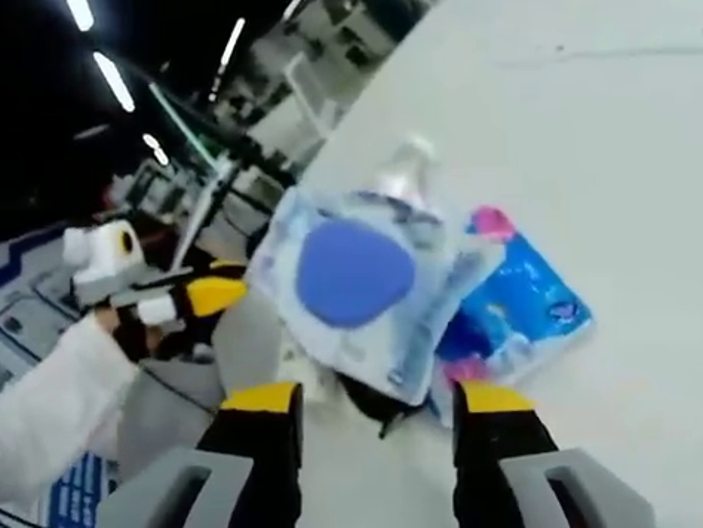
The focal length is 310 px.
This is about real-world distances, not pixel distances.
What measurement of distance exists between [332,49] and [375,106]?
4.291 metres

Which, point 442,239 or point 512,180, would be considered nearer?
point 442,239

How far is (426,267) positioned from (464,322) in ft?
0.134

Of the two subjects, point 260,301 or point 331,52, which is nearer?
point 260,301

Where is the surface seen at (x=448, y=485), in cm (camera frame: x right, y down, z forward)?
(5.7, 13.8, 15.2)

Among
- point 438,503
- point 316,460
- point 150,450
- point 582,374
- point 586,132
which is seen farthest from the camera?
point 150,450

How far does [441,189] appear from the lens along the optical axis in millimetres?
293

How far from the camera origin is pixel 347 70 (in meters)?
3.960

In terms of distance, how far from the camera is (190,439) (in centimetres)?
34.4

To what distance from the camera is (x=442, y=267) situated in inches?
7.04

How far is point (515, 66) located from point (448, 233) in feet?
0.912

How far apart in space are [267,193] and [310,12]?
3.501 m

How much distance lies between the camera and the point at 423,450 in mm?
179

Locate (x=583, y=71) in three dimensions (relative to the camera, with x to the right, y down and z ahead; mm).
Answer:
(228, -187, 202)

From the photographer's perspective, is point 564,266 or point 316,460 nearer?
point 564,266

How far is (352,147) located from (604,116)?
1.363ft

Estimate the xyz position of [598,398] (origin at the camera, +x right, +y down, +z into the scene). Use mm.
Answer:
(126, 73, 115)

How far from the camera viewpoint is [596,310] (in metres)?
0.137

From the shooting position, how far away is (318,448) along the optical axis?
247 mm

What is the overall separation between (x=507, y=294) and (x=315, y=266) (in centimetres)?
14.3

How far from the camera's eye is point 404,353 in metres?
0.166

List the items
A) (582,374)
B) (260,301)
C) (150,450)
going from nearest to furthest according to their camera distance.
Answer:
(582,374), (150,450), (260,301)

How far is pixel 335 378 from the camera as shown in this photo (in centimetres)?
26.0
